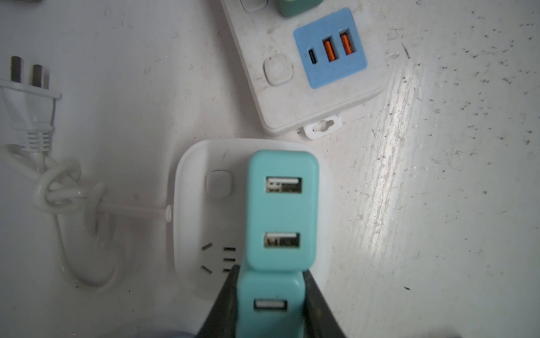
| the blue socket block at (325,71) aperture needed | 34 mm |
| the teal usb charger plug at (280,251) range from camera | 66 mm |
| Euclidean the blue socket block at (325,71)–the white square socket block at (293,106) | 26 mm |
